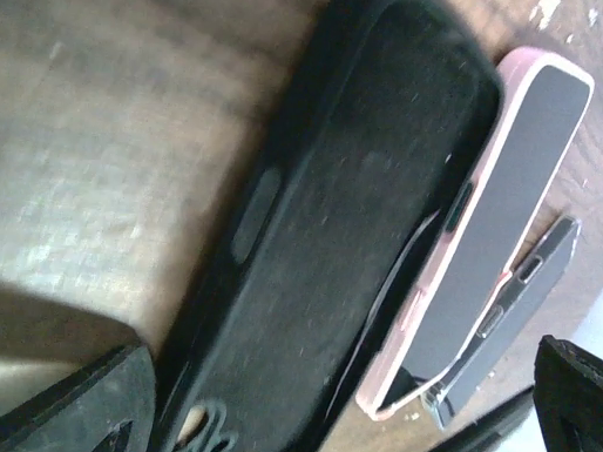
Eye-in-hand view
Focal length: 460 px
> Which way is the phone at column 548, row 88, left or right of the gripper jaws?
Right
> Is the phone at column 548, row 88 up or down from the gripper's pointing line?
Up
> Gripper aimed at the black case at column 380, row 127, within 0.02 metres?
No
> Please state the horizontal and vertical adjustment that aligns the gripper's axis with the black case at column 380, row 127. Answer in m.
0.009 metres to the right, 0.041 metres up
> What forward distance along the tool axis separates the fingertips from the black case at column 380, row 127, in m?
0.035 metres
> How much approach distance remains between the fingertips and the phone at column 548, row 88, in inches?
3.1 inches
